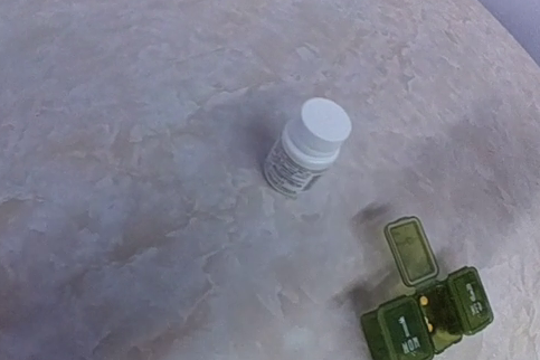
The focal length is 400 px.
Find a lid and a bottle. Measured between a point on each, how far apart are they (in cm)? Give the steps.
Lid: at (415, 261), depth ≈ 22.4 cm
Bottle: at (305, 149), depth ≈ 20.3 cm
Difference in the image plane ≈ 9.3 cm
Depth difference = 22.4 − 20.3 = 2.1 cm
Distance = √(difference in the image plane² + depth difference²) = √(9.3² + 2.1²) = 9.5 cm
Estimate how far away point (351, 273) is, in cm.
23.2
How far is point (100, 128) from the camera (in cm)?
22.6
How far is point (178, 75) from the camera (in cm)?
25.9
